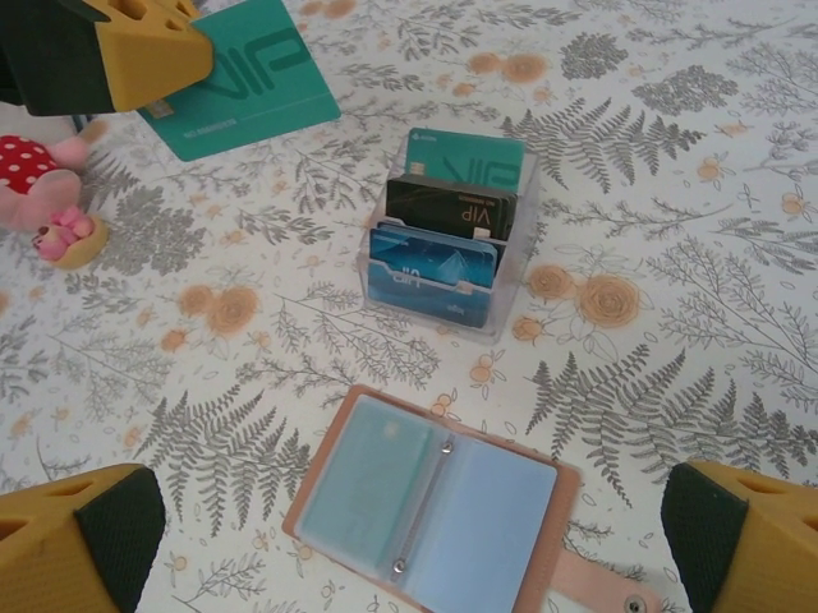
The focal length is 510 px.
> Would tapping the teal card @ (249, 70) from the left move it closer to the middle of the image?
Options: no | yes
yes
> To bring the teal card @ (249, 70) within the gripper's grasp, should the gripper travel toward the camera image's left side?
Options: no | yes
yes
